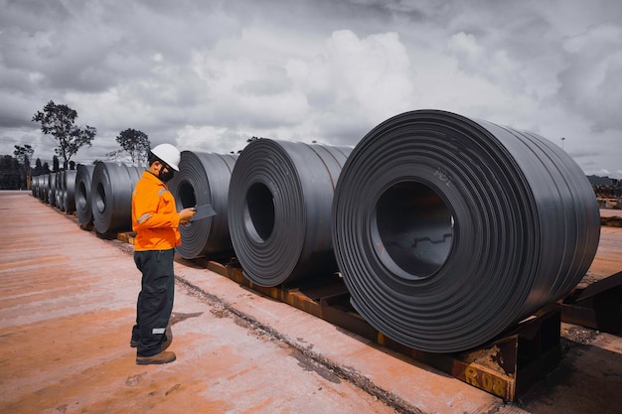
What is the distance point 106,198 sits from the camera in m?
8.63

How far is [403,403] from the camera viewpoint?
2.29 meters

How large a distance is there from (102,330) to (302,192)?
91.3 inches

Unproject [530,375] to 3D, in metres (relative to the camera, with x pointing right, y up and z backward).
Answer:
(1.44, -1.11, -2.46)

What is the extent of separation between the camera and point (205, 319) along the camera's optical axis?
3.77 metres

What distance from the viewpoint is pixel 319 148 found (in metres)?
4.53

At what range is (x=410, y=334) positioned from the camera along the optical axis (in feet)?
9.04

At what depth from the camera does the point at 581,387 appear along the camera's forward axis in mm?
2479

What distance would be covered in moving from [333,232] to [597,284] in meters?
2.53

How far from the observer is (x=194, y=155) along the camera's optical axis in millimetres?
5812

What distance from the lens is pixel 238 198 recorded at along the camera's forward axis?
5000 millimetres

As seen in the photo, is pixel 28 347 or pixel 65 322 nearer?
pixel 28 347

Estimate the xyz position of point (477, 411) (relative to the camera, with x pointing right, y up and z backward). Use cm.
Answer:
(98, -121, -222)

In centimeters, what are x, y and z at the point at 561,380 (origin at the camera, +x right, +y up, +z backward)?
(171, -119, -256)

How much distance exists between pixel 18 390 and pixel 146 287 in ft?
3.28

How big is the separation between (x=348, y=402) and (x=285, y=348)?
0.86 meters

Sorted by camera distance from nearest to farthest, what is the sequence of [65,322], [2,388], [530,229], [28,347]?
[530,229]
[2,388]
[28,347]
[65,322]

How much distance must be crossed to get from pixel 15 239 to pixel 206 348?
8374 mm

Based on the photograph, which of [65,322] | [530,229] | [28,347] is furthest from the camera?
[65,322]

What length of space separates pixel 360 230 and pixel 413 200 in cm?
59

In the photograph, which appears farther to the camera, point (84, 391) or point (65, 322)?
point (65, 322)

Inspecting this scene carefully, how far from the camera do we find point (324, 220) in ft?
13.2

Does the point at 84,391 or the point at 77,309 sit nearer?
the point at 84,391
